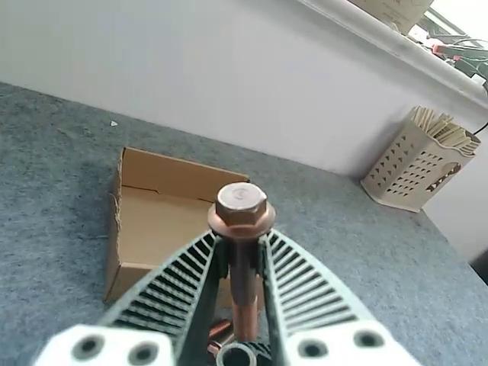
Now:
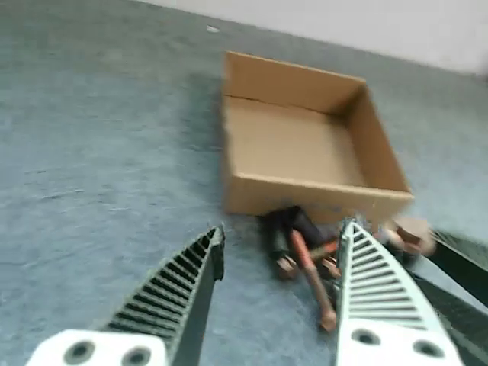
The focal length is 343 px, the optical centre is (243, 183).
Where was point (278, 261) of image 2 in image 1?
hidden
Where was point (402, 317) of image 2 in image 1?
on the gripper
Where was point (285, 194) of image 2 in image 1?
hidden
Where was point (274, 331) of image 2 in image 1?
out of view
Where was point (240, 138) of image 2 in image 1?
[131, 227]
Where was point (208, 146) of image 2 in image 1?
[95, 235]
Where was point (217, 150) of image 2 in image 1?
[105, 238]
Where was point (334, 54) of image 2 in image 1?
[226, 152]
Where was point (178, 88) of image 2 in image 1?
[69, 176]
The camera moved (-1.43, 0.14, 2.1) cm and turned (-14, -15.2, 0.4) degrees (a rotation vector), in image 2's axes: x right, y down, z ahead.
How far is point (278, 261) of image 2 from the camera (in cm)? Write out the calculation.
In image 1: hidden, so can't triangulate
Depth ≈ 25.9 cm
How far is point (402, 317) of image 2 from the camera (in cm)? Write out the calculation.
In image 1: it moves with the camera, so can't triangulate
Depth ≈ 8.6 cm
